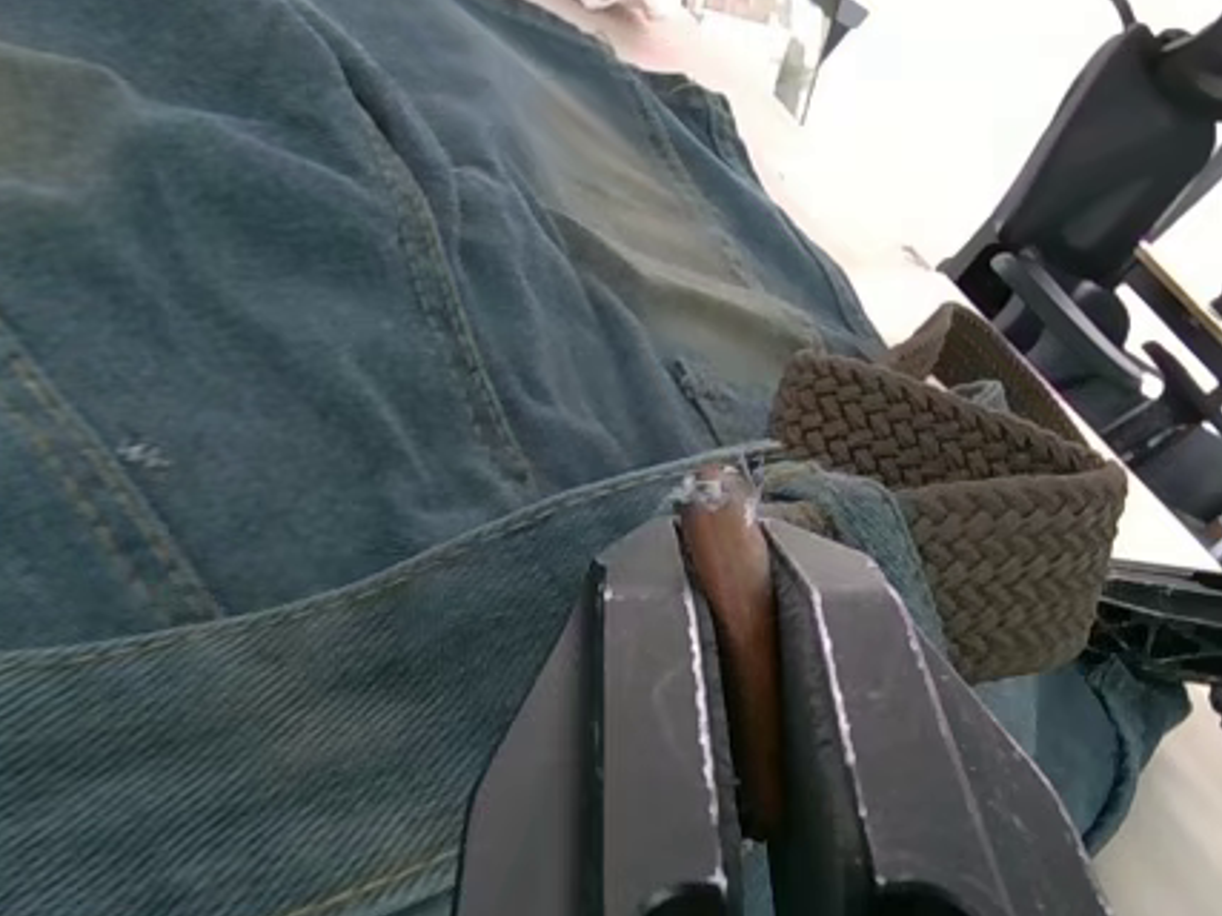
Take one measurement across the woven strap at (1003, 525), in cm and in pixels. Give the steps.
Real size: about 6.9 cm
Opposite edges: (877, 365), (1086, 630)
Size in pixels = sqrt((1086 - 877)^2 + (630 - 365)^2) = 337 px
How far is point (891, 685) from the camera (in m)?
0.07
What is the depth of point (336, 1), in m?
0.33
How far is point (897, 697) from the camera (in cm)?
7.0
